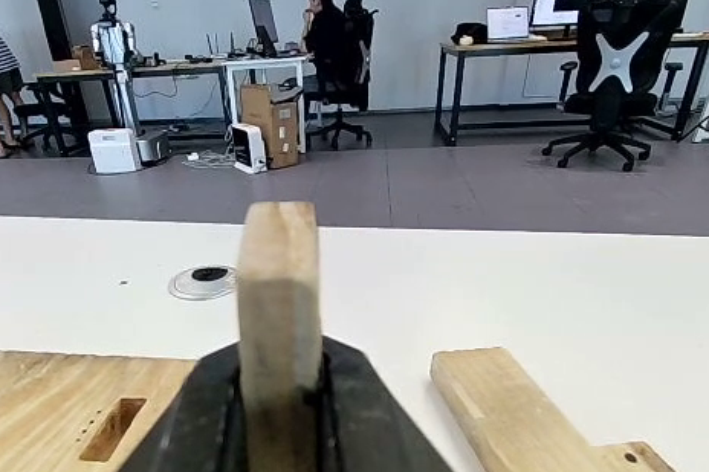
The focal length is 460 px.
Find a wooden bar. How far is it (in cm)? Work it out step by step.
Position in the image: (278, 278)
Edge pixels: (244, 416), (313, 414)
Apparent size = √((313 - 244)² + (416 - 414)²) = 69 px
Real size ≈ 1.1 cm
Depth = focal length × real size / apparent size = 460 × 1.1 / 69 = 7.3 cm
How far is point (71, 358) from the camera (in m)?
0.211
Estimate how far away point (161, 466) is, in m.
0.061
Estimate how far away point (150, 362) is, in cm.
20.7
